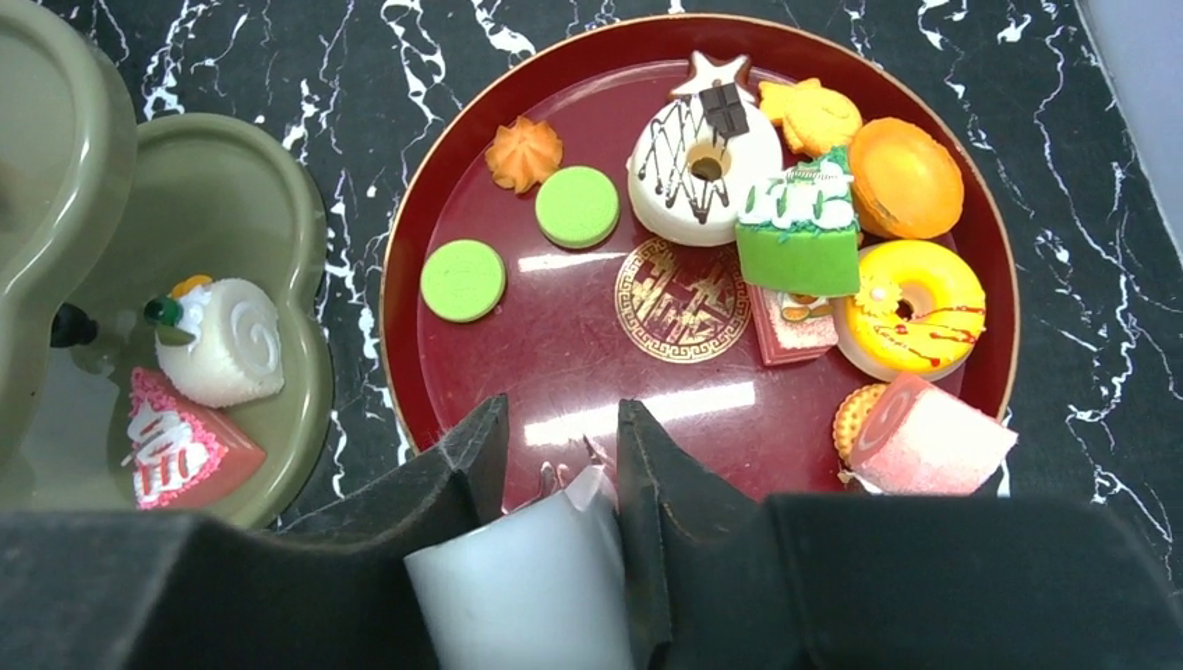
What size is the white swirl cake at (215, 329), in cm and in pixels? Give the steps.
Actual span ≈ 6.0 cm
Opposite edges: (204, 285), (234, 405)
Span in the image = √((234 − 204)² + (405 − 285)²) = 124 px
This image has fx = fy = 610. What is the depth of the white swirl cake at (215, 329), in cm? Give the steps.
Depth = focal length × actual span ÷ span in the image = 610 × 6.0 ÷ 124 = 29.5 cm
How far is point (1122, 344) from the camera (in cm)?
29.1
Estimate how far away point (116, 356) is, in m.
0.330
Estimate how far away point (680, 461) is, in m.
0.101
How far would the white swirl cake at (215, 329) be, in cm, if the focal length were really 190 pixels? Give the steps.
Depth = focal length × actual span ÷ span in the image = 190 × 6.0 ÷ 124 = 9.2 cm
